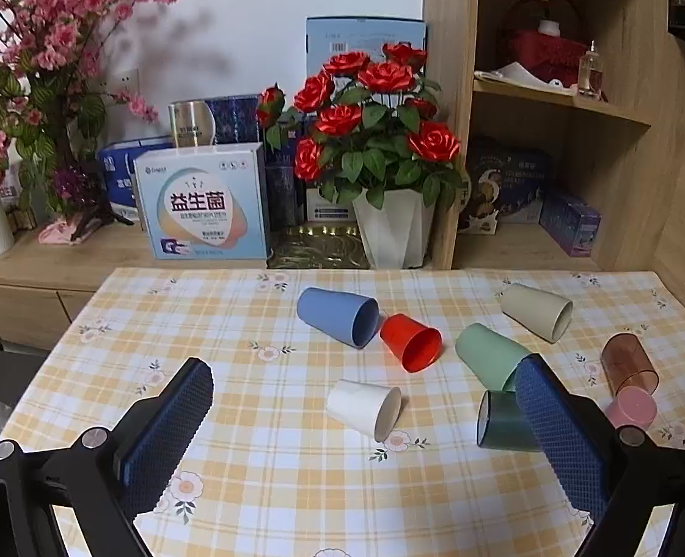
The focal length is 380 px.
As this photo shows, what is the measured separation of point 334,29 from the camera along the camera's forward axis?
0.701 meters

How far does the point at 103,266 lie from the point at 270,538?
2.409 feet

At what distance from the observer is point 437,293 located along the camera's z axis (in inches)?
25.17

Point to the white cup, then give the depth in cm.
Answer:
[365,407], 37.5 cm

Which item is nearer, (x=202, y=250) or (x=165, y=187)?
(x=165, y=187)

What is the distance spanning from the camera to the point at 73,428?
372 mm

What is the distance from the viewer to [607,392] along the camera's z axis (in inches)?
16.50

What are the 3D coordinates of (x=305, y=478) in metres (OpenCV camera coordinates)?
(-0.041, 0.212, 0.357)

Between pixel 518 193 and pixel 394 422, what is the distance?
28.82 inches

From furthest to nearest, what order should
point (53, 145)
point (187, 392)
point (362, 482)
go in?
1. point (53, 145)
2. point (362, 482)
3. point (187, 392)

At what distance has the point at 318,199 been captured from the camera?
0.909 meters

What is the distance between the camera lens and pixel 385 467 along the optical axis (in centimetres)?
36.9

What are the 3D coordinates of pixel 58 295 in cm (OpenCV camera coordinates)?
(-69.2, 5.5, 72.5)

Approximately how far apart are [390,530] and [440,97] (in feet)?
2.228

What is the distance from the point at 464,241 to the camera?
84.9 cm

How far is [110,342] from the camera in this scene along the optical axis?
0.515 m

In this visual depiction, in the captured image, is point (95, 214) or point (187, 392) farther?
point (95, 214)

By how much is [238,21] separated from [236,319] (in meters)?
0.727
